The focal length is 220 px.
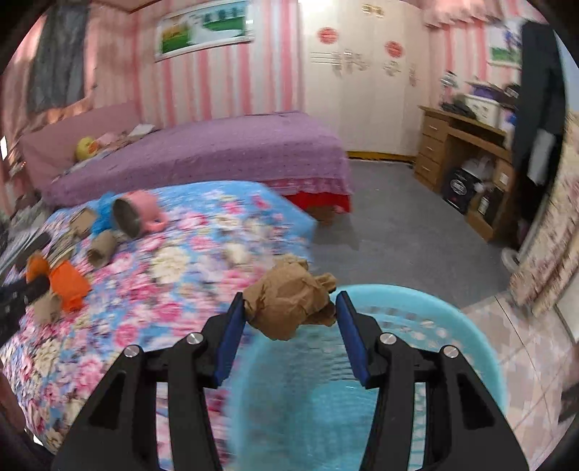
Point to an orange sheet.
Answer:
(69,284)

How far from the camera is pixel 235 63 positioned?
2.074 m

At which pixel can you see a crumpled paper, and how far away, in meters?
[290, 303], 0.109 meters

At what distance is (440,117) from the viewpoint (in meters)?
1.332

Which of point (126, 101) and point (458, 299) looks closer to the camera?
point (458, 299)

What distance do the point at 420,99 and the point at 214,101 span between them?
2.520 m

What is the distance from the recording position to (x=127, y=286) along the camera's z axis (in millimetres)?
227

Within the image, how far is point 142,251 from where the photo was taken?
0.281 metres

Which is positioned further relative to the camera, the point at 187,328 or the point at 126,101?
the point at 126,101

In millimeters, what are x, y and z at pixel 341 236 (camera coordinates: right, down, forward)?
(269, -10, 1152)

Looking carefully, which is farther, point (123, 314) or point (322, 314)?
point (123, 314)

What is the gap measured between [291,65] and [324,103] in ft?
2.833

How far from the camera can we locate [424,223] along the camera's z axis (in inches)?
48.85

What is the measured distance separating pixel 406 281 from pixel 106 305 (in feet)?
3.282

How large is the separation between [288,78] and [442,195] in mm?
2207

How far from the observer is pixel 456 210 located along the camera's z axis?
1.388 m

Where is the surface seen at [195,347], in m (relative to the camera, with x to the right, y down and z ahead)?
(-0.033, 0.039, 0.067)

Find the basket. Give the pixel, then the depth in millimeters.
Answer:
[467, 322], 163 millimeters

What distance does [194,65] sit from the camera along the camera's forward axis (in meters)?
2.002

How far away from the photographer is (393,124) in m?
2.083

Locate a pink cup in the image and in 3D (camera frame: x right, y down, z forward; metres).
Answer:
[139,214], at (-0.234, -0.037, 0.290)

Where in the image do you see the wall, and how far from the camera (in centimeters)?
(217, 80), 218.0 centimeters

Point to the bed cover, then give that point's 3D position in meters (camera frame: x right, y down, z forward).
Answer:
[188, 268], at (-0.121, 0.037, 0.246)
